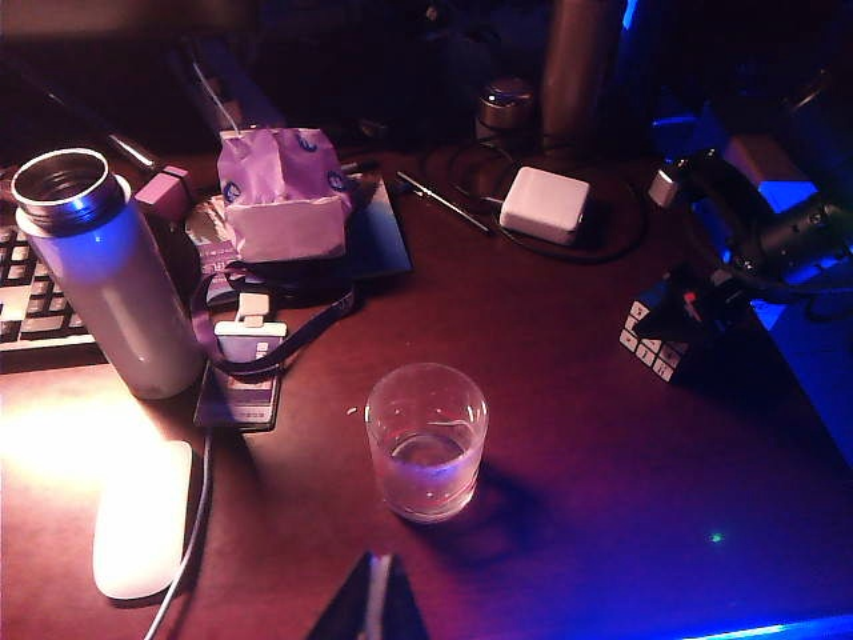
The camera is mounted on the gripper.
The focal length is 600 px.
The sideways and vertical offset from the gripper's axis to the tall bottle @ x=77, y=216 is 20 cm left and 4 cm down.
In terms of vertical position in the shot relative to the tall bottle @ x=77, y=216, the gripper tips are further down.
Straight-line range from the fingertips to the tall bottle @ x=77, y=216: 34 cm.
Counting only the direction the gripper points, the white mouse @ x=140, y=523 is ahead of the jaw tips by 23 cm.
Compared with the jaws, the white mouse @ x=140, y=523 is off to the left.
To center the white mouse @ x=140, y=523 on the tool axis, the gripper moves 20 cm left and 24 cm down.
